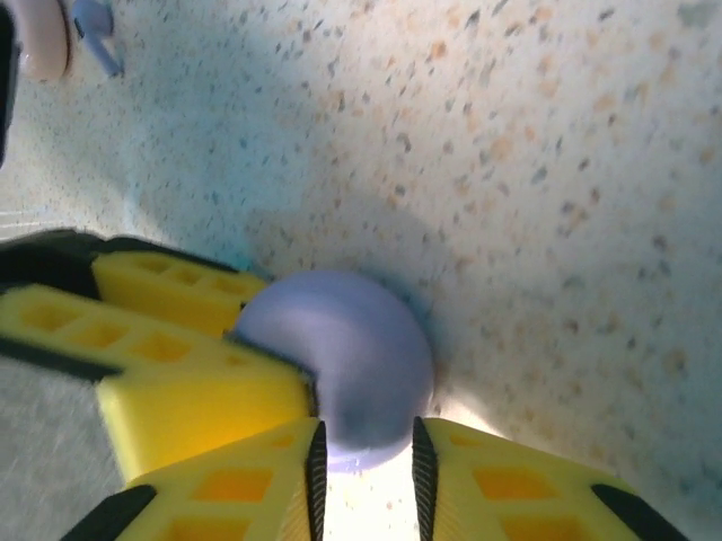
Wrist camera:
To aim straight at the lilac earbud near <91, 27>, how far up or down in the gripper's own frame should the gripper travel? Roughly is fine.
up 84 mm
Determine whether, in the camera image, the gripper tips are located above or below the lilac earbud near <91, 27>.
below
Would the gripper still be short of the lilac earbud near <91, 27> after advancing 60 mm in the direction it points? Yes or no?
yes
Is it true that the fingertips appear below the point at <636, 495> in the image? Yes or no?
no
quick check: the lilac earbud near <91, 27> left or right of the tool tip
left
